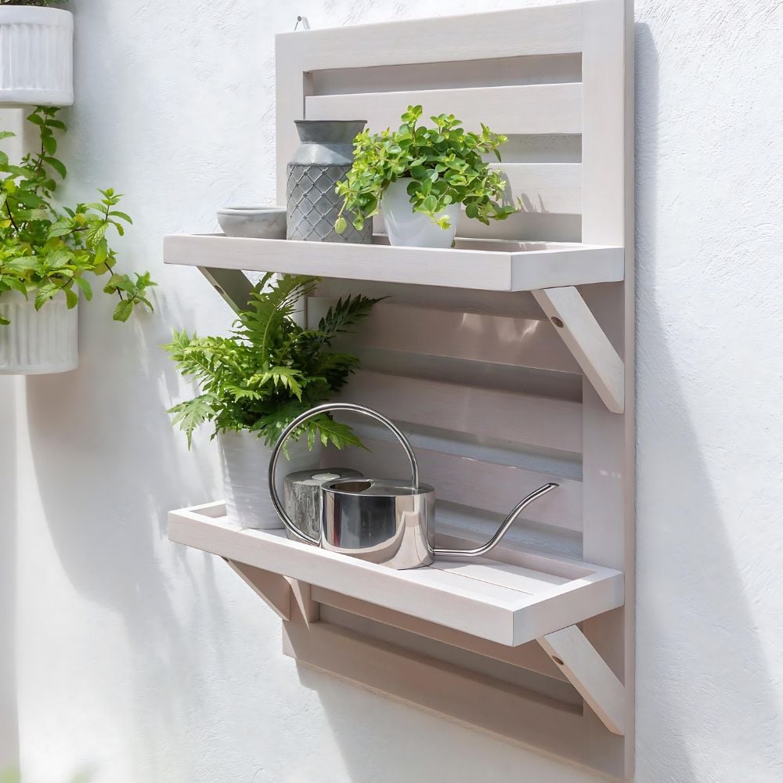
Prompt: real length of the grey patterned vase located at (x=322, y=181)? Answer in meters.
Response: About 0.15 m.

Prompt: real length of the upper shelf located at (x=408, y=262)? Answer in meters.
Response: About 0.53 m.

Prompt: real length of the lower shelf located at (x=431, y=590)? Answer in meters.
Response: About 0.55 m.

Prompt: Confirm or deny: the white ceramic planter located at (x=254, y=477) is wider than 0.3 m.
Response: no

